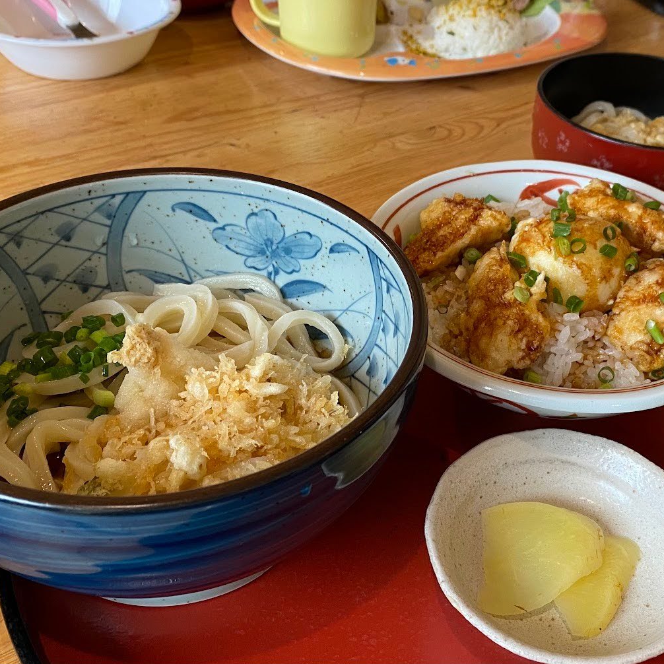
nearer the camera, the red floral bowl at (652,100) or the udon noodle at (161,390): the udon noodle
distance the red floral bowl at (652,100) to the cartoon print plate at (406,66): 16.2 centimetres
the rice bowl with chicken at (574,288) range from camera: 45.6 centimetres
